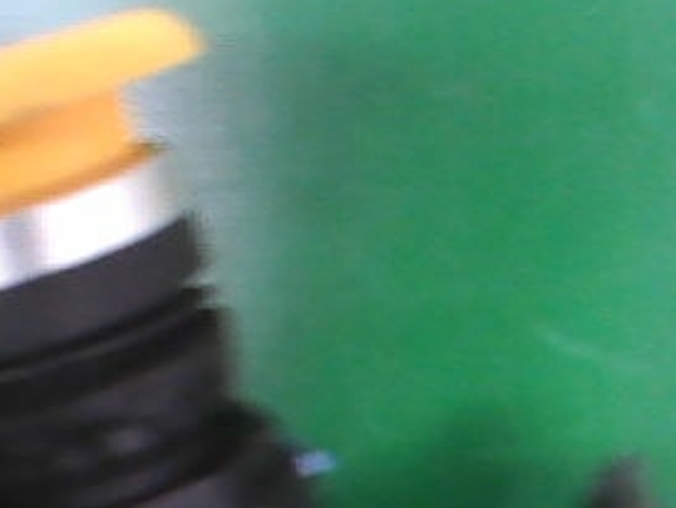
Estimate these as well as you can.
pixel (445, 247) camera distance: 128 mm
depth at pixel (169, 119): 116 mm
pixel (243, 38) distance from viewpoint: 118 mm
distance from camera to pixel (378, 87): 123 mm
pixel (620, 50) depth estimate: 133 mm
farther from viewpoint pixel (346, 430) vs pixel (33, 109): pixel (346, 430)
